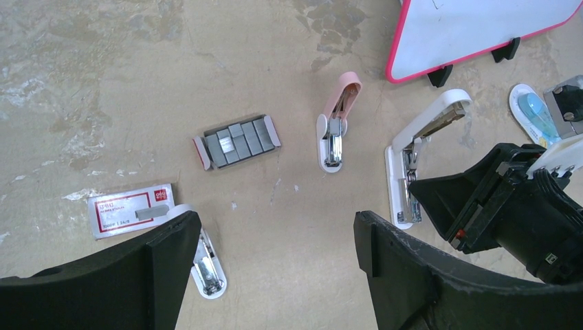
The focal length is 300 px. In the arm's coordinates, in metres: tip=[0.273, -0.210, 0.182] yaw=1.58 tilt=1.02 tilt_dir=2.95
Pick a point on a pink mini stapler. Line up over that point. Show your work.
Pink mini stapler: at (331, 123)
Spot straight below the gripper: (235, 215)
Gap right in the picture: about 0.098 m
Gap up in the picture: about 0.101 m
Picture right, in the arm's axes = (cos(yaw), sin(yaw)) = (cos(1.58), sin(1.58)) = (-0.009, 1.000)
Picture up, in the arm's axes = (-sin(yaw), cos(yaw)) = (-1.000, -0.009)
Move = gap right * picture right + gap up * picture up = 0.098 * (-0.009, 1.000) + 0.101 * (-1.000, -0.009) = (-0.102, 0.097) m
Target = tip + move = (0.273, -0.210) + (-0.102, 0.097) = (0.171, -0.113) m
Distance to move = sqrt((-0.102)^2 + 0.097^2) = 0.141 m
Already lined up (within 0.02 m)? 0.141 >= 0.02, so no
